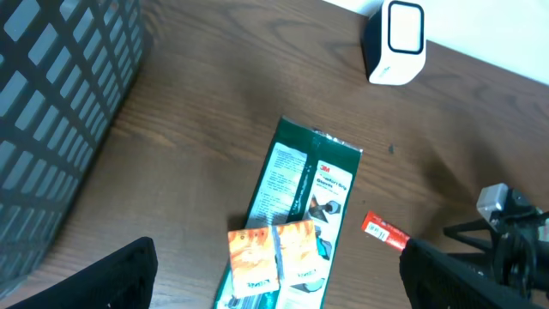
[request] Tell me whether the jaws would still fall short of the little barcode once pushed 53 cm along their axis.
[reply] No.
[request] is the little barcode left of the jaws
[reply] No.
